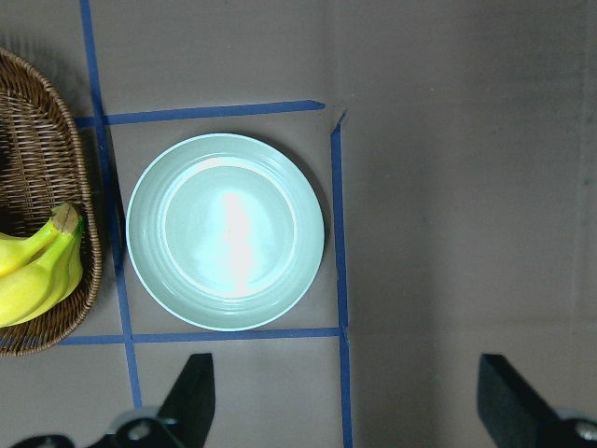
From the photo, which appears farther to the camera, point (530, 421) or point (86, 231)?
point (86, 231)

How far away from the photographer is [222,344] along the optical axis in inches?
18.78

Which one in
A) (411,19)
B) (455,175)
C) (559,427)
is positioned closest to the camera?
(559,427)

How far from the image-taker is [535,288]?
45.4 cm

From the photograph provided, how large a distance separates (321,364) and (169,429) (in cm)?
39.1

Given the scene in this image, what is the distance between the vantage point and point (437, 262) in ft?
1.474

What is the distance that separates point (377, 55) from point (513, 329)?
1.038ft

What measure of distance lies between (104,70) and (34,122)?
0.283 feet

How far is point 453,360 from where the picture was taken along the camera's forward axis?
469mm

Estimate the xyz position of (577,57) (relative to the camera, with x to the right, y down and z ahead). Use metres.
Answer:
(0.254, -0.156, 0.406)

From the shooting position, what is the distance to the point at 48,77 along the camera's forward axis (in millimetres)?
430

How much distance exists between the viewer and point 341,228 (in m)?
0.447

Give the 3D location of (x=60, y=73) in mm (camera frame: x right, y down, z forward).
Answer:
(-243, -149, 428)

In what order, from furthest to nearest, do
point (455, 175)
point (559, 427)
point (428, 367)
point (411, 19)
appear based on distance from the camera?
point (428, 367), point (455, 175), point (411, 19), point (559, 427)

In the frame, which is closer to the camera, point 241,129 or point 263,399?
point 241,129

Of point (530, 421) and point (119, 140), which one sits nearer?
point (530, 421)

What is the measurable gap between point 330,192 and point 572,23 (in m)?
0.272

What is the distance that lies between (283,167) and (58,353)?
1.092 feet

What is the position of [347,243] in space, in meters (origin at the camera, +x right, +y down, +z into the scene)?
(0.042, 0.020, 0.449)

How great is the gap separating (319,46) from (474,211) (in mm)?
222

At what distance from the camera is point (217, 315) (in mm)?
453

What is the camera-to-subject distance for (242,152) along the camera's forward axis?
1.392 feet

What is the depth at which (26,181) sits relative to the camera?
0.441 metres
